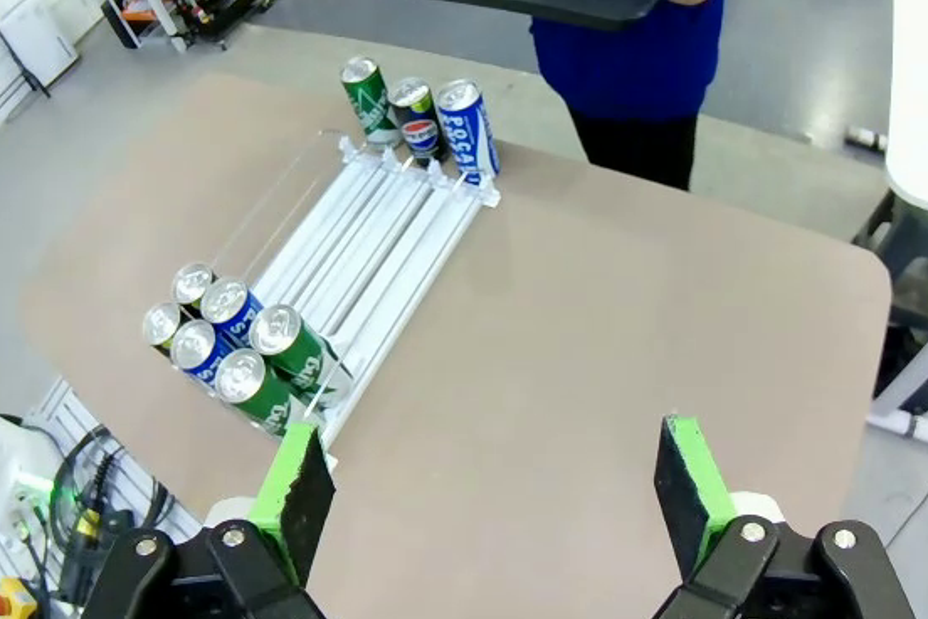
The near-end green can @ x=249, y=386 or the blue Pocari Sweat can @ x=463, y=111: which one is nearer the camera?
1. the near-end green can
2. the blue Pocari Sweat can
1

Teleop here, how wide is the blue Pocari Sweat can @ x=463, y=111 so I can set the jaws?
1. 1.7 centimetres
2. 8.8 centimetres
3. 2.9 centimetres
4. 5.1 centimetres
4

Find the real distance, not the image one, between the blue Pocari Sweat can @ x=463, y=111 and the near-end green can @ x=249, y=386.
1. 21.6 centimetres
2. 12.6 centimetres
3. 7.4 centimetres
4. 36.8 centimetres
4

